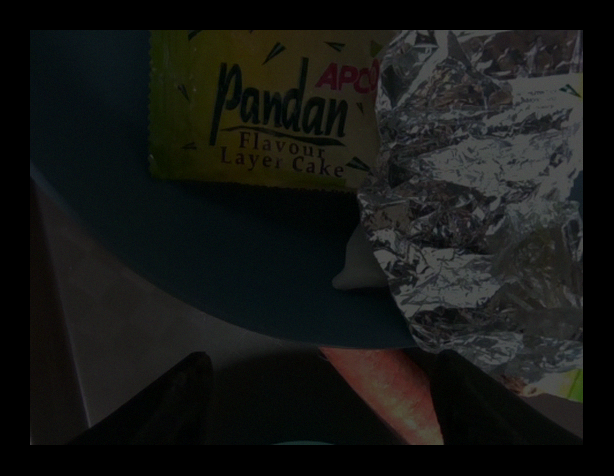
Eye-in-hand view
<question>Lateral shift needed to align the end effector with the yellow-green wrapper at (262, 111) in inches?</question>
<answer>Left 0.7 inches</answer>
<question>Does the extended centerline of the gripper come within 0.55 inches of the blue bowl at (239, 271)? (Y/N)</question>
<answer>N</answer>
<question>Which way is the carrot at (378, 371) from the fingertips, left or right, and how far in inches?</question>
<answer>Right 0.8 inches</answer>
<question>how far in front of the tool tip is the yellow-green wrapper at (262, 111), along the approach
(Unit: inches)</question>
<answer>About 1.9 inches</answer>
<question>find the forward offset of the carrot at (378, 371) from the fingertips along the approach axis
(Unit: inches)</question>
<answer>About 1.1 inches</answer>
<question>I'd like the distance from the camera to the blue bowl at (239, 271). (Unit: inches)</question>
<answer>About 4.1 inches</answer>
